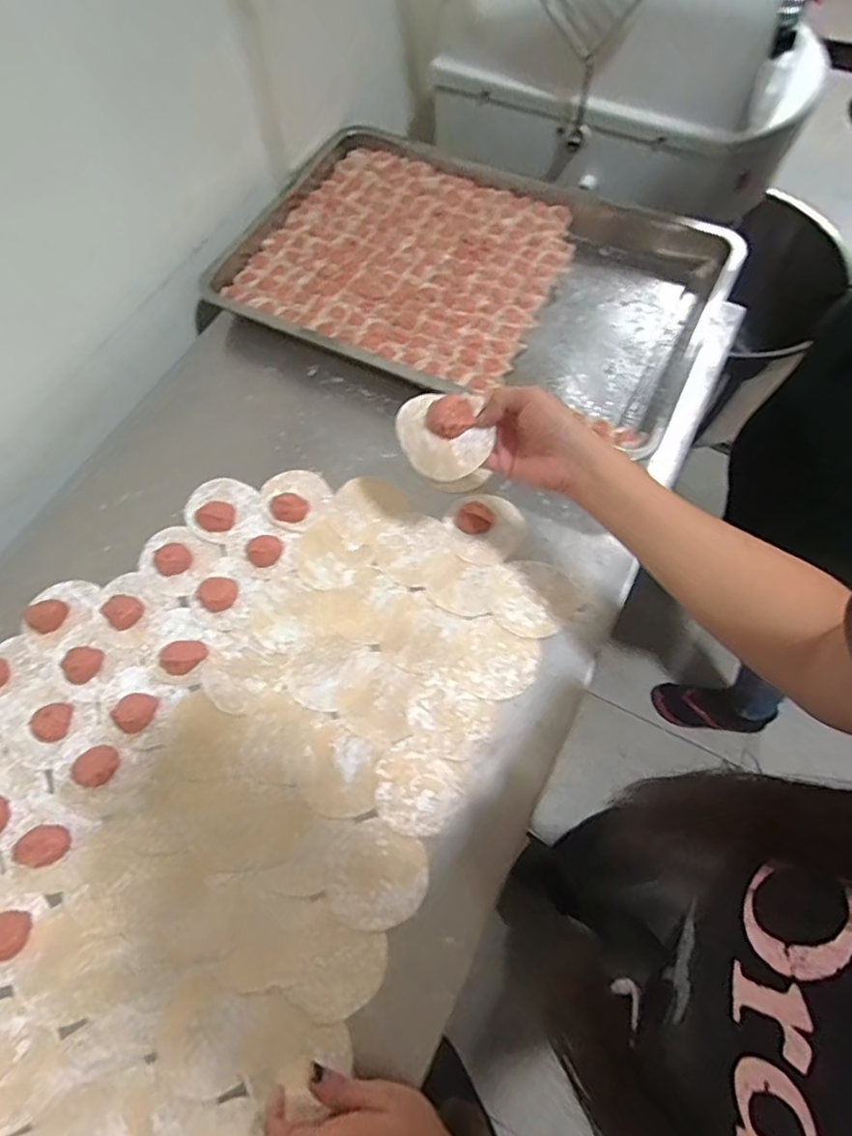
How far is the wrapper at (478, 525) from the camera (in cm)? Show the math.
Edges: (444, 526), (525, 526)
True size ~ 8.6 cm
Size in the image = 525 - 444 = 81 px
Focal length ~ 570 px
Distance = focal length * true size / size in the image = 570 * 8.6 / 81 = 60.5 cm
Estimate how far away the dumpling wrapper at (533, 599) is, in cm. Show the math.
Edges: (492, 605), (585, 606)
True size ~ 9.4 cm
Size in the image = sqrt((585 - 492)**2 + (606 - 605)**2) = 93 px
Distance = focal length * true size / size in the image = 570 * 9.4 / 93 = 57.6 cm
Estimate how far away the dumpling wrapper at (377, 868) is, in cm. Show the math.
Edges: (376, 818), (376, 932)
True size ~ 9.4 cm
Size in the image = 932 - 818 = 114 px
Distance = focal length * true size / size in the image = 570 * 9.4 / 114 = 47.0 cm
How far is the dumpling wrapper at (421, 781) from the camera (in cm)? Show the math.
Edges: (421, 738), (421, 837)
True size ~ 8.8 cm
Size in the image = 837 - 738 = 99 px
Distance = focal length * true size / size in the image = 570 * 8.8 / 99 = 50.7 cm
